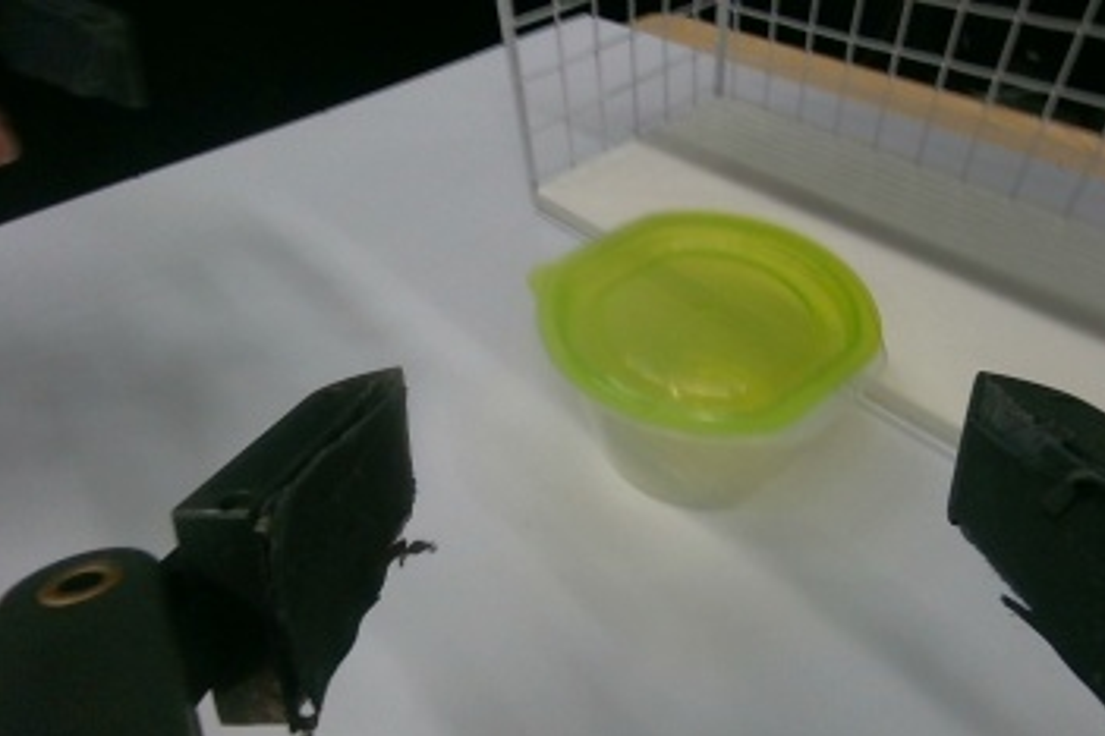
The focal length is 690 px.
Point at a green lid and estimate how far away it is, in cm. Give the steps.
Position in the image: (709, 319)
Opposite edges: (539, 323), (876, 323)
Size in pixels = 876 - 539 = 337 px
Actual size ≈ 10.3 cm
Depth = focal length · actual size / size in pixels = 690 · 10.3 / 337 = 21.1 cm
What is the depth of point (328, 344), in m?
0.307
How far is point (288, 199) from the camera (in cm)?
39.8
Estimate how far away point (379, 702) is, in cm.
19.6
